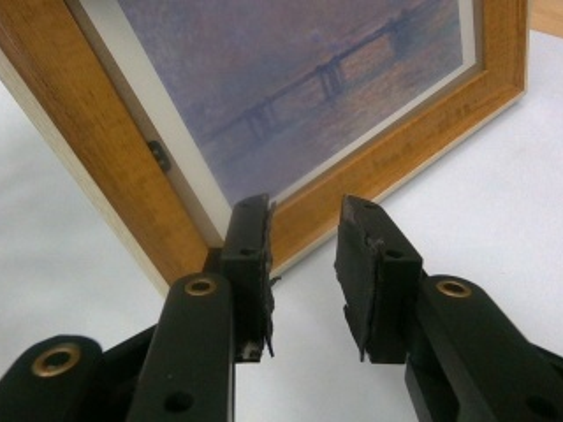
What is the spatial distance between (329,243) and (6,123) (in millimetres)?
275

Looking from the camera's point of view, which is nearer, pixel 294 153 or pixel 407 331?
pixel 407 331

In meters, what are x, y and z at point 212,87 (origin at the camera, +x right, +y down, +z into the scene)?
(-0.023, -0.040, 0.123)

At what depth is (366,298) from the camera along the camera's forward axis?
0.271ft

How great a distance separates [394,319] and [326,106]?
113 mm

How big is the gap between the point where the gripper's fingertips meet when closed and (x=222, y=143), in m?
0.050

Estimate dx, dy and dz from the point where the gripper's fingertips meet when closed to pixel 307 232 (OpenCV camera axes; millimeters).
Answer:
(8, 2, 78)

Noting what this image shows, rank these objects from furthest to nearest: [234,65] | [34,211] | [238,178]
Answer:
1. [34,211]
2. [238,178]
3. [234,65]

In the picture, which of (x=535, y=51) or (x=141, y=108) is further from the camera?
(x=535, y=51)

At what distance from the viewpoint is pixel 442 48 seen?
0.200 metres

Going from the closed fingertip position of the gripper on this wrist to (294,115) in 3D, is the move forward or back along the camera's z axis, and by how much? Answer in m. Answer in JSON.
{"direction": "forward", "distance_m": 0.049}

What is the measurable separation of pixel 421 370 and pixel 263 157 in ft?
0.350

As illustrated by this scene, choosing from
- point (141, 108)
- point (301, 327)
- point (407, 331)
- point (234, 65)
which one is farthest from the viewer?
point (301, 327)

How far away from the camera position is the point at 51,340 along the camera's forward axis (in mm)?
60

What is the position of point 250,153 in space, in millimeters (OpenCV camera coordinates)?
(-13, -23, 154)

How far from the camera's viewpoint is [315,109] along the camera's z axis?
16.7 cm

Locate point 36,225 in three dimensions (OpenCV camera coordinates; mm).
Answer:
(-154, 9, 232)

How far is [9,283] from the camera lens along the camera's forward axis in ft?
0.686

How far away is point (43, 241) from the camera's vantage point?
22.4 centimetres

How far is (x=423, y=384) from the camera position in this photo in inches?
2.83

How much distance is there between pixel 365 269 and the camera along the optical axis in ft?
0.279

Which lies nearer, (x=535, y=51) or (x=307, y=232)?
(x=307, y=232)

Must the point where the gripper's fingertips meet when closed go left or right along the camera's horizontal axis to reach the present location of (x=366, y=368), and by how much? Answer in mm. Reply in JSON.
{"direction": "right", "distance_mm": 33}

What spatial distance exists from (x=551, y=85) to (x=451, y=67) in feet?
0.350

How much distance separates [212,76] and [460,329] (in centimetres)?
10.0

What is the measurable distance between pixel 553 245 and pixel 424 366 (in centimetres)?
16.4

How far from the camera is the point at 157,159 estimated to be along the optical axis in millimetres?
118
